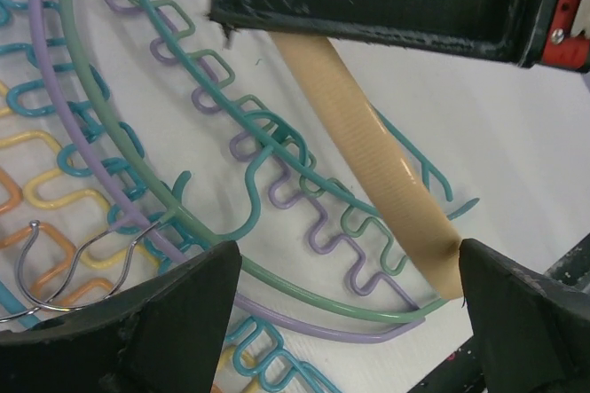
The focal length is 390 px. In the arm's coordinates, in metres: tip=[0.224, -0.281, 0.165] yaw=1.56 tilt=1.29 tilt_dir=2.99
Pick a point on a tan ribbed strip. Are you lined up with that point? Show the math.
Tan ribbed strip: pixel (421, 228)
Going straight down, the gripper lands at: (254, 295)
Error right in the picture ≈ 0.016 m
Error up in the picture ≈ 0.003 m
Picture right, in the arm's axes = (cos(yaw), sin(yaw)) = (cos(1.56), sin(1.56)) = (0.011, 1.000)
Picture up, in the arm's axes = (-sin(yaw), cos(yaw)) = (-1.000, 0.011)
Move = error right * picture right + error up * picture up = 0.016 * (0.011, 1.000) + 0.003 * (-1.000, 0.011) = (-0.003, 0.016) m
New position = tip + move = (0.224, -0.281) + (-0.003, 0.016) = (0.221, -0.265) m
Distance to move = sqrt((-0.003)^2 + 0.016^2) = 0.016 m
Lined up (within 0.02 m)? 0.016 < 0.02, so yes
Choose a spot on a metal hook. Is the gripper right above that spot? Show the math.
Metal hook: pixel (43, 305)
Going straight down, the gripper lands at: (254, 295)
Error right in the picture ≈ -0.120 m
Error up in the picture ≈ -0.014 m
Picture right, in the arm's axes = (cos(yaw), sin(yaw)) = (cos(1.56), sin(1.56)) = (0.011, 1.000)
Picture up, in the arm's axes = (-sin(yaw), cos(yaw)) = (-1.000, 0.011)
Move = error right * picture right + error up * picture up = -0.120 * (0.011, 1.000) + (-0.014) * (-1.000, 0.011) = (0.013, -0.120) m
New position = tip + move = (0.224, -0.281) + (0.013, -0.120) = (0.237, -0.401) m
Distance to move = sqrt(0.013^2 + (-0.120)^2) = 0.121 m
Lined up (within 0.02 m)? 0.121 >= 0.02, so no
